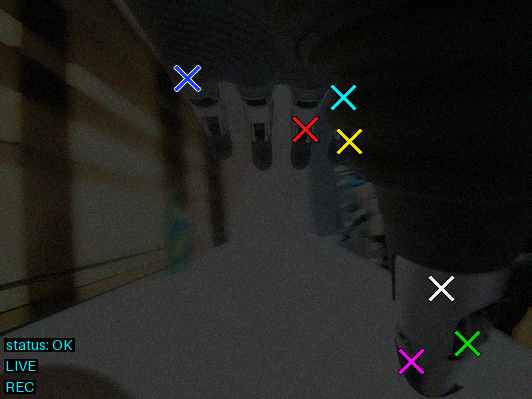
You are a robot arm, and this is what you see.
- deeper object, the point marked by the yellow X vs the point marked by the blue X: the point marked by the yellow X
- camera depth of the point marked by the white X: 6.4 cm
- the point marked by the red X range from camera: 16.7 cm
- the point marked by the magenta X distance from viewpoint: 7.6 cm
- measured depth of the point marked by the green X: 6.8 cm
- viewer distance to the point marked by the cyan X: 6.2 cm
